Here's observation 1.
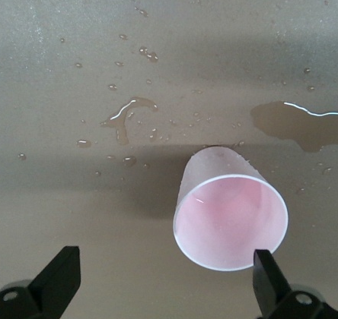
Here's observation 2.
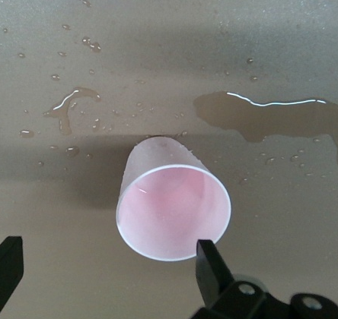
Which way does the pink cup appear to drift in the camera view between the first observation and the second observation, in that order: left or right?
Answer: left
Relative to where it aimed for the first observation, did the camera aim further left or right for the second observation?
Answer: right
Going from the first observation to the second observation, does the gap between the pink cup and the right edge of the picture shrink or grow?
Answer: grow
